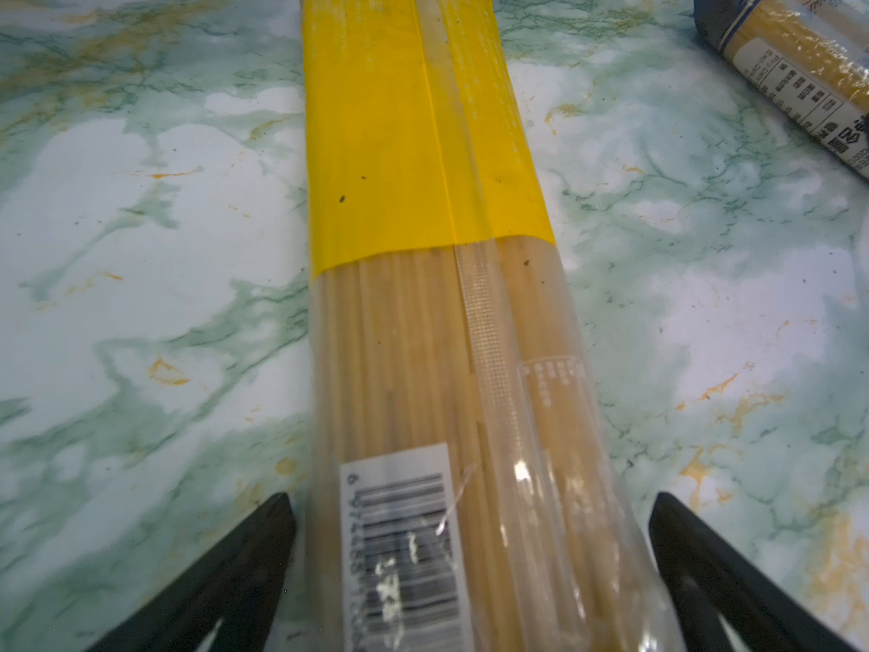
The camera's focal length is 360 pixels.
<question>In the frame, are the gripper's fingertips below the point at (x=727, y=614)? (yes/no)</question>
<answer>No</answer>
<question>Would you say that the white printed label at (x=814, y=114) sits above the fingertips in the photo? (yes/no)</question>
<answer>Yes</answer>
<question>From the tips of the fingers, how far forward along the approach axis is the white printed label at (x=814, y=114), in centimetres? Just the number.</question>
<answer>13.6</answer>
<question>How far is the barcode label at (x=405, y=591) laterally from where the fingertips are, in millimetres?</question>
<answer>12 left</answer>
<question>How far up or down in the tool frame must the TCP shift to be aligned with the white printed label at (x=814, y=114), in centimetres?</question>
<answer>8.4 up</answer>
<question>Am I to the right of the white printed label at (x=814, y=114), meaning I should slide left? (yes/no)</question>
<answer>No</answer>
